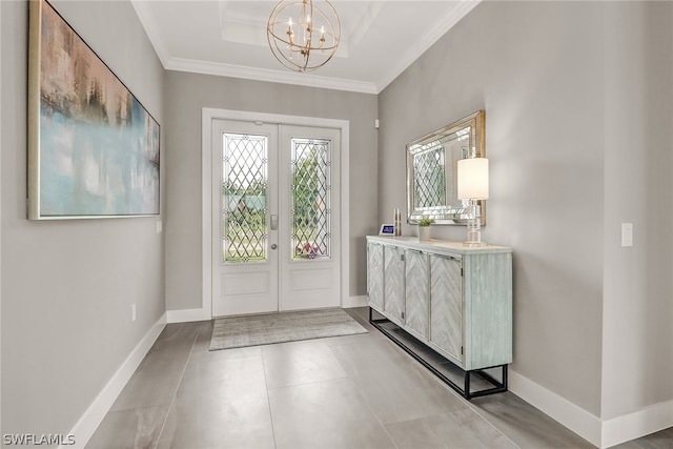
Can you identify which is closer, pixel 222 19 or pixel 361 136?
pixel 222 19

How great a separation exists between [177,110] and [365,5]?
7.26 feet

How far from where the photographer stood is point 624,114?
1746mm

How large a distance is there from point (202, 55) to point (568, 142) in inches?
136

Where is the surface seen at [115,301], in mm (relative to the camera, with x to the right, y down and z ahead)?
(-1407, 488, 2174)

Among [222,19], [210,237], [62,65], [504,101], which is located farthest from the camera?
[210,237]

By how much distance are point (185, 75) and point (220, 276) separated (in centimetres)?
225

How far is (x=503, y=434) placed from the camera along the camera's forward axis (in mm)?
1807

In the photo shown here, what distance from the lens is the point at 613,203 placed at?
1726mm

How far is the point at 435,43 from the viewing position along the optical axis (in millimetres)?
3127

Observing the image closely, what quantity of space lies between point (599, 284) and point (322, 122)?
10.7 ft

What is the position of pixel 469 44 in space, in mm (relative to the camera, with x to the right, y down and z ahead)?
(1040, -1406, 2674)

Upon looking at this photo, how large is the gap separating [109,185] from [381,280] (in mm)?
2357

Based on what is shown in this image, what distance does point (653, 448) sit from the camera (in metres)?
1.71

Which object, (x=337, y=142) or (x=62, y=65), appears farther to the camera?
(x=337, y=142)

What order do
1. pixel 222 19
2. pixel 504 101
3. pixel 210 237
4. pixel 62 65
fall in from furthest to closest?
pixel 210 237
pixel 222 19
pixel 504 101
pixel 62 65

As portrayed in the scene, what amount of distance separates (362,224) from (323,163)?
0.91 meters

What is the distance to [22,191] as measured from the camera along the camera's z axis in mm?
1277

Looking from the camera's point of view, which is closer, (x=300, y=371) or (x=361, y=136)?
(x=300, y=371)

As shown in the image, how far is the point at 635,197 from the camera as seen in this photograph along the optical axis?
5.84ft

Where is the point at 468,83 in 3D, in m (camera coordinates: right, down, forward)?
(1.04, -1.11, 2.69)

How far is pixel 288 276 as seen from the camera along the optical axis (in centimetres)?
415

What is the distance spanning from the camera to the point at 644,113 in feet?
5.90
